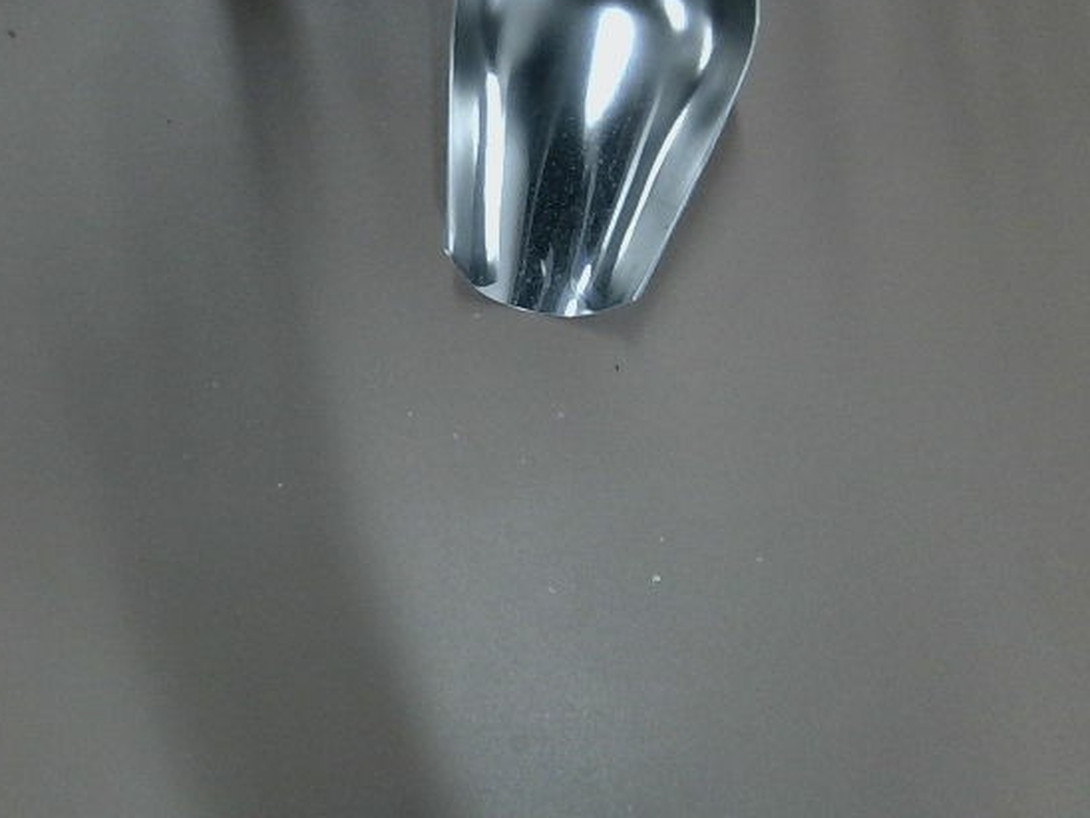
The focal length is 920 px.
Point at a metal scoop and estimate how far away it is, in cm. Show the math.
Location: (605, 20)
Edges: (452, 82), (734, 94)
Apparent size = sqrt((734 - 452)^2 + (94 - 82)^2) = 282 px
Actual size ≈ 9.3 cm
Depth = focal length * actual size / apparent size = 920 * 9.3 / 282 = 30.3 cm
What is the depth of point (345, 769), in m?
0.34
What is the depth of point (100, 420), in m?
0.34
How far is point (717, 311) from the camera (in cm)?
33.5
